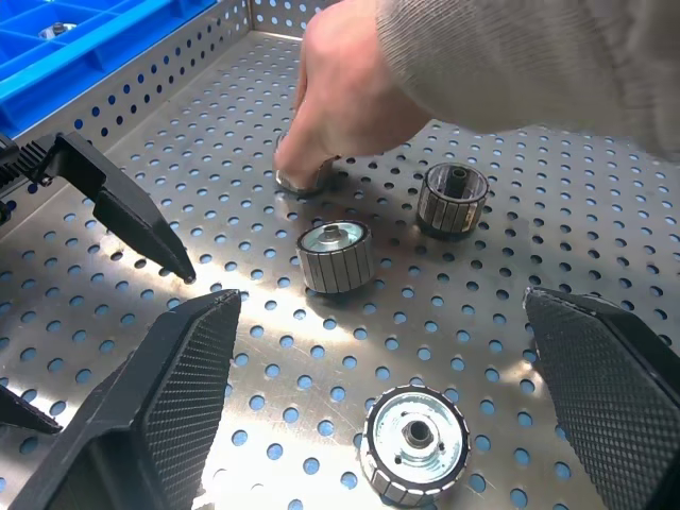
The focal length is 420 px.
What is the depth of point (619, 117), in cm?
10.6
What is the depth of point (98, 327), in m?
0.205
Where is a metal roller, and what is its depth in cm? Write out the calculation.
Position in the image: (334, 250)
Edges: (299, 261), (371, 253)
Apparent size = sqrt((371 - 299)^2 + (261 - 253)^2) = 72 px
True size: about 3.5 cm
Distance = focal length * true size / apparent size = 420 * 3.5 / 72 = 20.4 cm
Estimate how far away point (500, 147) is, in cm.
31.4
